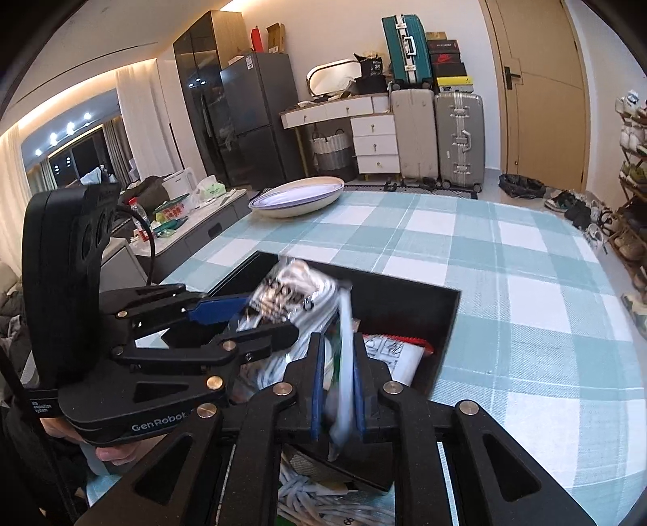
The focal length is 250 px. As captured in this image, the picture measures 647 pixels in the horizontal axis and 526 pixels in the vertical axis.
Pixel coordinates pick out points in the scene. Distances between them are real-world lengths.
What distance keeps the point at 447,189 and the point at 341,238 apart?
1606 millimetres

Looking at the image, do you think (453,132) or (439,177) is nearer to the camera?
(453,132)

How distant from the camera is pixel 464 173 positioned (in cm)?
147.2

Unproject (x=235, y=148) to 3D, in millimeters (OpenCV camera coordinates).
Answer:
(-1092, -1432, 2275)

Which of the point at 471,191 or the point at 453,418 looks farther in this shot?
the point at 471,191

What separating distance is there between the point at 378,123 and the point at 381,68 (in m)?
0.47

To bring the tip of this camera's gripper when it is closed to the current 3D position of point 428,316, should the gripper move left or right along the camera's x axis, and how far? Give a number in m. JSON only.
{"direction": "right", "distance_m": 0.062}

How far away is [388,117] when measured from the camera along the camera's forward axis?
1.50 metres

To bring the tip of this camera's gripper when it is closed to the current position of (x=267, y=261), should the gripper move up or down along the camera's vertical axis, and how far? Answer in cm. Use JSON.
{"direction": "up", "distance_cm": 5.3}

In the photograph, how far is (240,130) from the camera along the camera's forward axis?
2.02 m

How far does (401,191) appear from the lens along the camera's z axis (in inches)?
67.31

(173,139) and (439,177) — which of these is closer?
(439,177)

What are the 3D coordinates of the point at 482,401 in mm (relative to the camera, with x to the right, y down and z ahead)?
(108, 89, 144)

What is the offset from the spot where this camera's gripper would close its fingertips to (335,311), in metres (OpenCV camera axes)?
(-0.001, -0.015, 0.041)

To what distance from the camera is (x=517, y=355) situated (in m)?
0.16

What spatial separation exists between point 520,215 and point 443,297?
35.4cm

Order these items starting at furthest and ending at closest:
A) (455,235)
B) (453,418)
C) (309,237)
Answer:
(309,237), (455,235), (453,418)

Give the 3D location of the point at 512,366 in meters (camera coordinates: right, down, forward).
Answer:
(0.147, 0.071, 0.158)

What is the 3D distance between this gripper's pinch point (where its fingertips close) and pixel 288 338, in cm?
3.5

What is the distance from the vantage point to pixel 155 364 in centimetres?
8.8

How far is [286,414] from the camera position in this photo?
68 mm

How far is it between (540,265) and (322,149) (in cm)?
198.1

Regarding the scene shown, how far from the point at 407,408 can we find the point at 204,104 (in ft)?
10.51

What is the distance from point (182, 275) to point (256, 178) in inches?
90.52

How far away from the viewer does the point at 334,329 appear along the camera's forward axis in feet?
0.54

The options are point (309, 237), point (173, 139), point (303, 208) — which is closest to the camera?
point (309, 237)

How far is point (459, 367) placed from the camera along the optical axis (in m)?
0.17
